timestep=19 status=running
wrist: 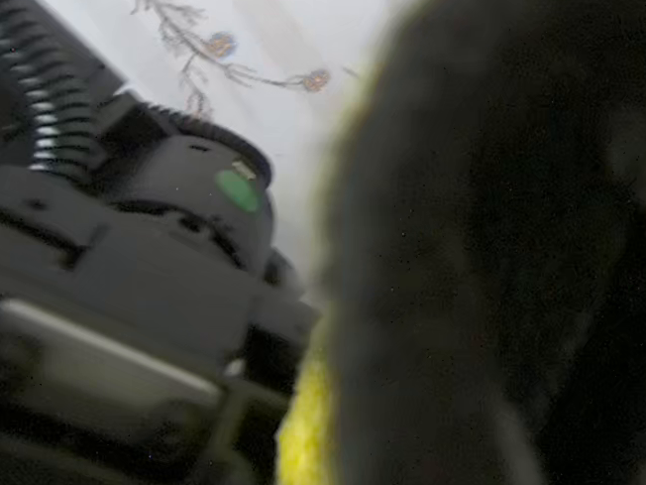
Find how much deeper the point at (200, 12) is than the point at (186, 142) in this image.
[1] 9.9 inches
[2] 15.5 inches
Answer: [2] 15.5 inches
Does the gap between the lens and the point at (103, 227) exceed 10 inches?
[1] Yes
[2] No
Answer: [2] No
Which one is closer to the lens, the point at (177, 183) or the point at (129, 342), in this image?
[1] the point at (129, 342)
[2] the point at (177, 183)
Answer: [1] the point at (129, 342)
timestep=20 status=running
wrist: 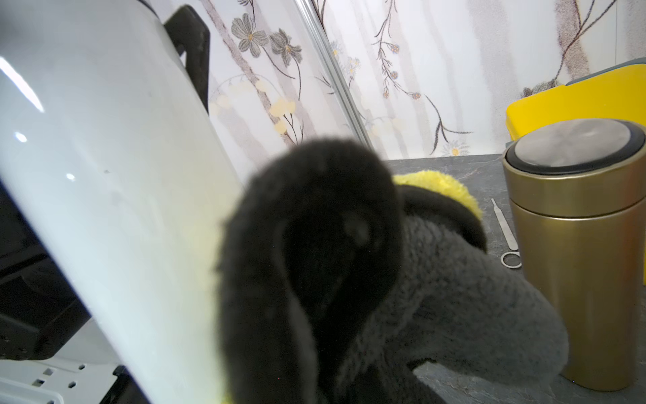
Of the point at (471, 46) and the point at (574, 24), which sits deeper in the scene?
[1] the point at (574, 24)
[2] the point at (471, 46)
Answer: [2] the point at (471, 46)
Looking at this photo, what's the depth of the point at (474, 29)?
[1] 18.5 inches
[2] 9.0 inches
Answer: [1] 18.5 inches
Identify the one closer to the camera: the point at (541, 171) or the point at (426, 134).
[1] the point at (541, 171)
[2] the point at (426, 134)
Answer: [1] the point at (541, 171)
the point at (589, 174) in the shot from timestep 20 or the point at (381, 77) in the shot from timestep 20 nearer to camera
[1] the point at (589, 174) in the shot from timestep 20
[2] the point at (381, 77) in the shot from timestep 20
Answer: [1] the point at (589, 174) in the shot from timestep 20
